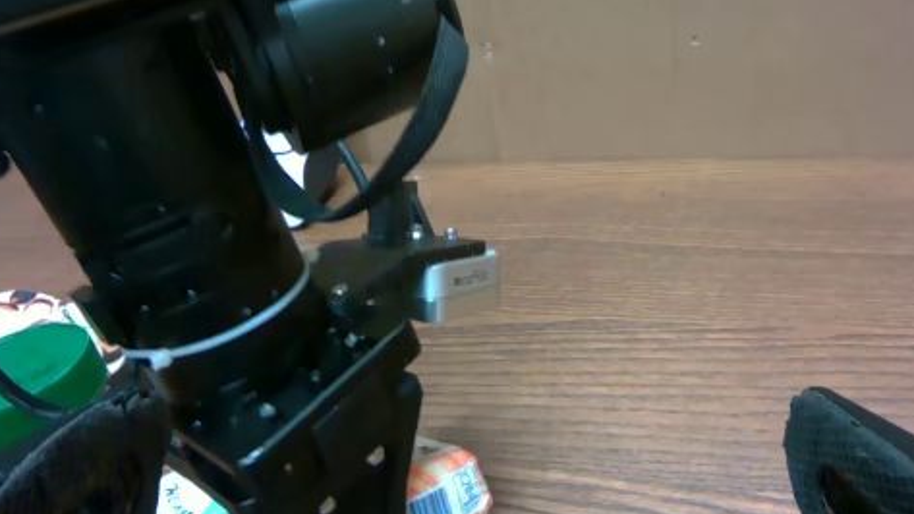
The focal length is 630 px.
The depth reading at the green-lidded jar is two hundred ninety-six millimetres.
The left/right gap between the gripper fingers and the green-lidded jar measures two hundred thirteen millimetres to the left.
